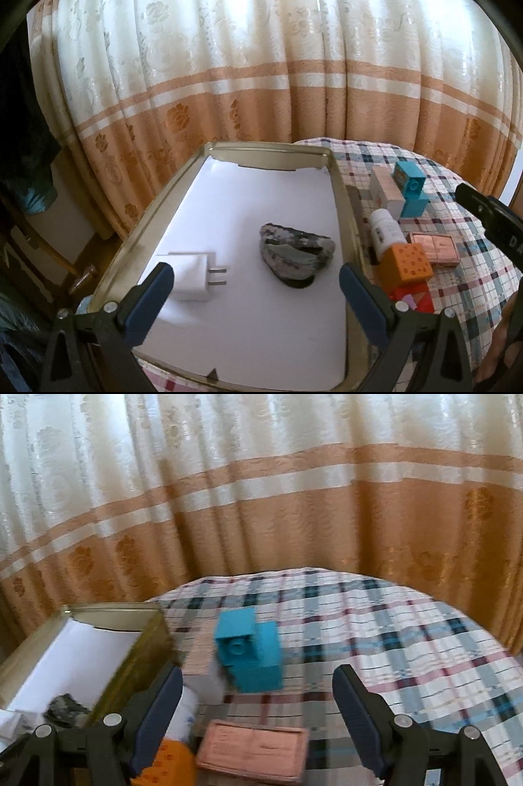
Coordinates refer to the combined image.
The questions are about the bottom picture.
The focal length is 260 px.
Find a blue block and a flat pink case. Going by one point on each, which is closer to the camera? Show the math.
Blue block: pixel (248, 650), depth ~ 20.9 cm
Flat pink case: pixel (253, 751), depth ~ 15.4 cm
Compare the depths: 15.4 < 20.9
Answer: flat pink case
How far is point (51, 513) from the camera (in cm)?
46.4
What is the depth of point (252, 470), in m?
0.370
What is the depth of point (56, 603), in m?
0.611
